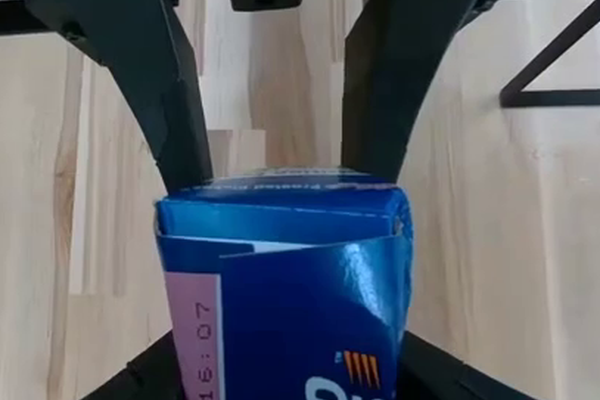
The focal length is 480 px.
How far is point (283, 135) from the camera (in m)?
0.325
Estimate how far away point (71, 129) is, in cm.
33.6
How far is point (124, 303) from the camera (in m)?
0.317
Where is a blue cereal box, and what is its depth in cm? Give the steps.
Location: (285, 241)
Opposite edges: (174, 338), (401, 338)
Apparent size = 401 - 174 = 227 px
Physical size ~ 3.2 cm
Depth = focal length * physical size / apparent size = 480 * 3.2 / 227 = 6.8 cm
